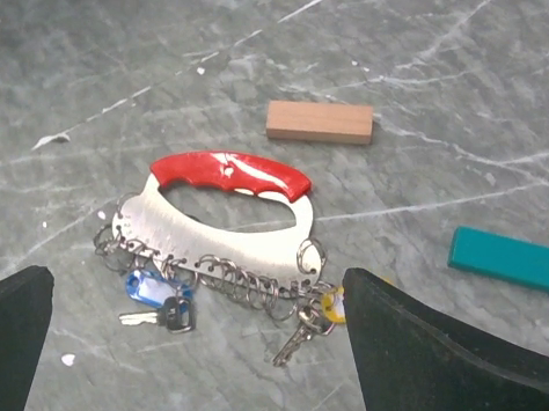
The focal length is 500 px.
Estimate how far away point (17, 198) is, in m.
0.398
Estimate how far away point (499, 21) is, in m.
0.384
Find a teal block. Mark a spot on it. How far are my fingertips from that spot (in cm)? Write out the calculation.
Where the fingertips would meet: at (193, 281), depth ≈ 14.9 cm
Teal block: at (540, 266), depth ≈ 30.5 cm
Forward = object depth − fingertip depth = 30.5 − 14.9 = 15.6 cm
Right of the fingertips ≈ 20.6 cm
Down from the fingertips ≈ 1.1 cm
Total distance = √(forward² + right² + down²) = √(15.6² + 20.6² + 1.1²) = 25.9 cm
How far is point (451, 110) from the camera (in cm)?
36.5
